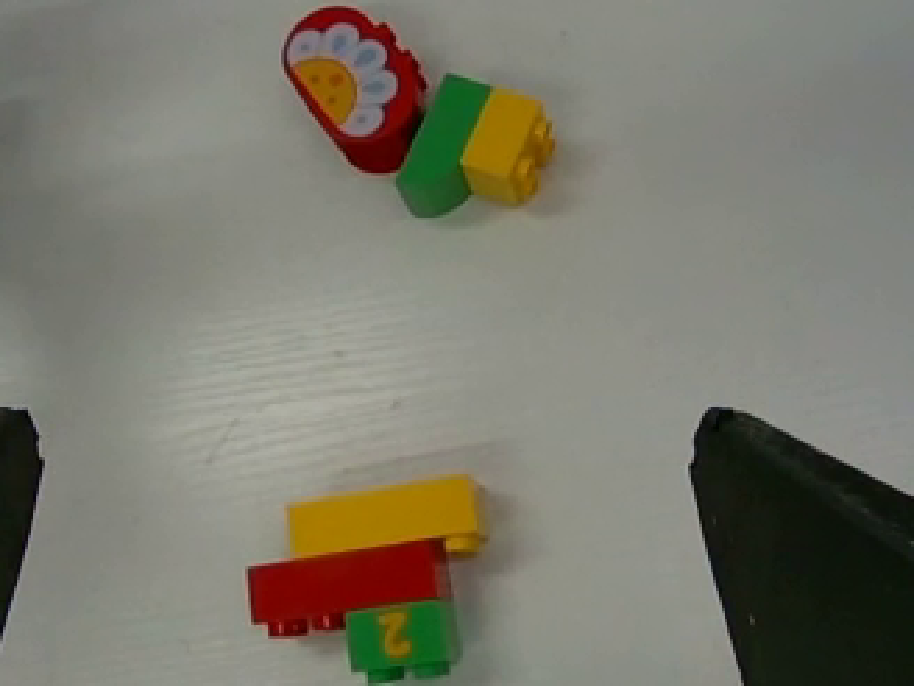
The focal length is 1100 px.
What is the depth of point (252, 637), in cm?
39.1
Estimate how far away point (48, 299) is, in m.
0.451
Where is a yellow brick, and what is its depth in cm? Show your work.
Position in the image: (433, 508)
Endpoints: (288, 517), (477, 514)
Apparent size = sqrt((477 - 288)**2 + (517 - 514)**2) = 189 px
Actual size ~ 6.3 cm
Depth = focal length * actual size / apparent size = 1100 * 6.3 / 189 = 36.7 cm
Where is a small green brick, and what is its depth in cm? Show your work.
Position in the image: (433, 179)
Endpoints: (419, 216), (478, 83)
Apparent size = sqrt((478 - 419)**2 + (216 - 83)**2) = 145 px
Actual size ~ 5.3 cm
Depth = focal length * actual size / apparent size = 1100 * 5.3 / 145 = 40.2 cm
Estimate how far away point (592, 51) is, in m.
0.426
